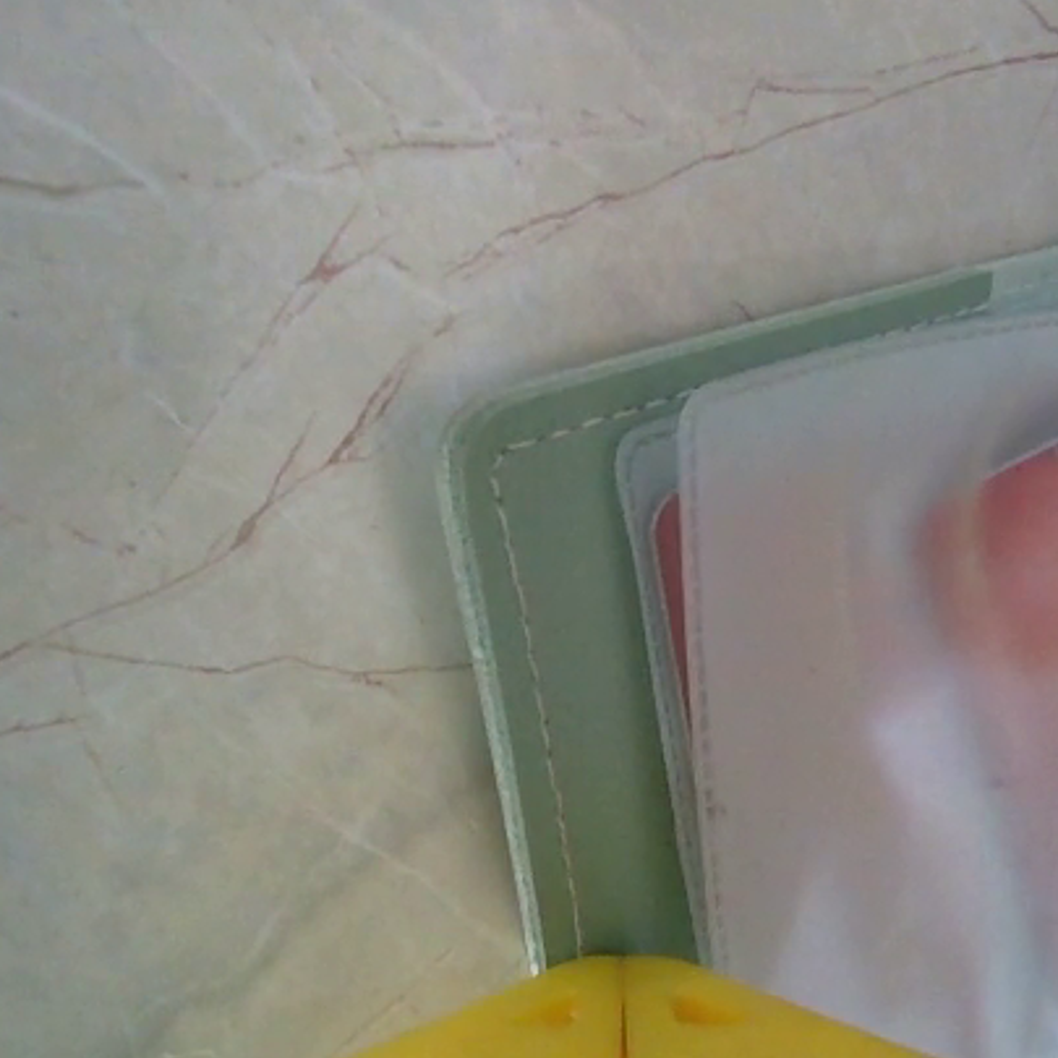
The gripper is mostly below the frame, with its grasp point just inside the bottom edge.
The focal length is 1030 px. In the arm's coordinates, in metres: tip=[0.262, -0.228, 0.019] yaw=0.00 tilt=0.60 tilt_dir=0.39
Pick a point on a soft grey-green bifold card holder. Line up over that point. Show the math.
Soft grey-green bifold card holder: pixel (562, 672)
Going straight down, the gripper lands at: (599, 988)
Offset right in the image ~ -0.005 m
Offset up in the image ~ 0.033 m
Image right, in the arm's axes = (cos(yaw), sin(yaw)) = (cos(0.00), sin(0.00)) = (1.000, 0.000)
Image up, in the arm's axes = (-sin(yaw), cos(yaw)) = (0.000, 1.000)
Move = offset right * image right + offset up * image up = -0.005 * (1.000, 0.000) + 0.033 * (0.000, 1.000) = (-0.005, 0.033) m
Goal = tip + move = (0.262, -0.228) + (-0.005, 0.033) = (0.257, -0.195) m
Distance to move = sqrt((-0.005)**2 + 0.033**2) = 0.033 m
Lined up before moving (within 0.02 m)? 0.033 >= 0.02, so no
